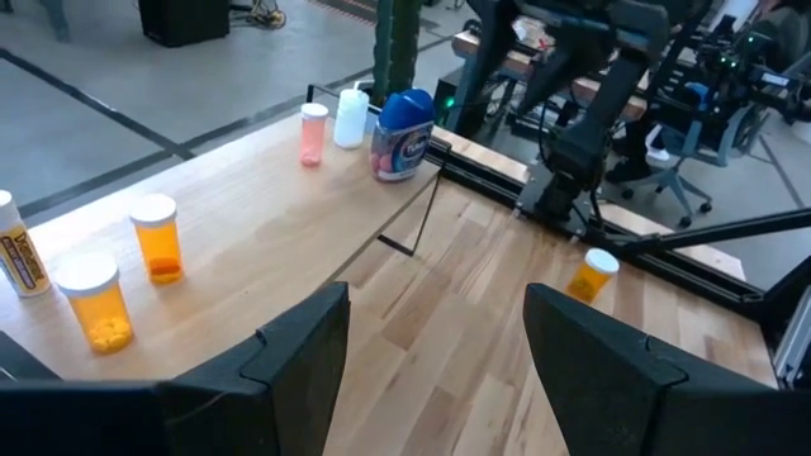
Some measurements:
### the blue jar how wide
6.1 centimetres.

### Estimate the actual length of the blue jar.
9.8 centimetres.

